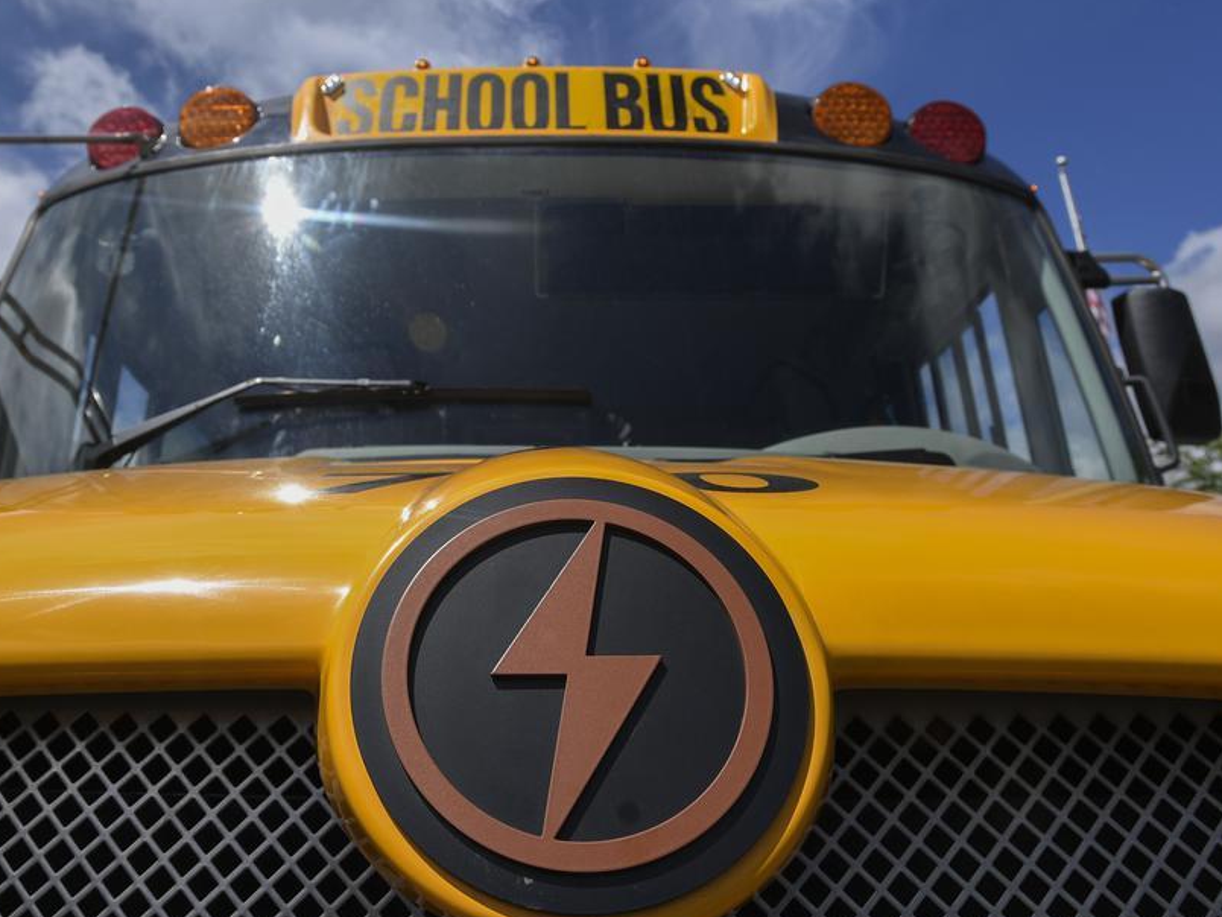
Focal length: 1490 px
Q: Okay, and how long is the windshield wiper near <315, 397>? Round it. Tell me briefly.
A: Estimated 0.8 m.
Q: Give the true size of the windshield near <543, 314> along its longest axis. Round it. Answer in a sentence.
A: I'd put the windshield near <543, 314> at 1.8 m.
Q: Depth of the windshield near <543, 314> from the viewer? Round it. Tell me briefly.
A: 2.4 m from the camera.
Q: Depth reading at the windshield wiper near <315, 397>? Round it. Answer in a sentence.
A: That's 2.2 m.
